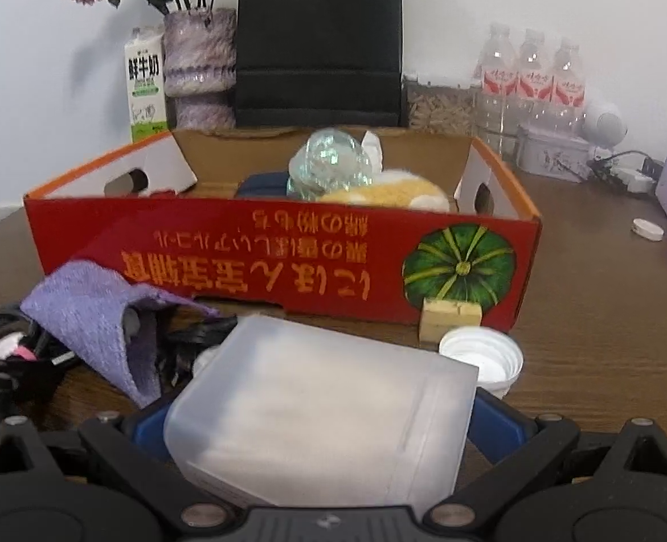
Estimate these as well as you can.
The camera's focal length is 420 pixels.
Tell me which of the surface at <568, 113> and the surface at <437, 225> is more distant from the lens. surface at <568, 113>
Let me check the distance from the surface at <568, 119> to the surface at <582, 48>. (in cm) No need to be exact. 15
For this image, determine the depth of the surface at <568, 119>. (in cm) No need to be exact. 59
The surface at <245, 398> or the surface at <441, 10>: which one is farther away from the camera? surface at <441, 10>
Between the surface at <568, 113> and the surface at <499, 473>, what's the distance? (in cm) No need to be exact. 69
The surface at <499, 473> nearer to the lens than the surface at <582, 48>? yes
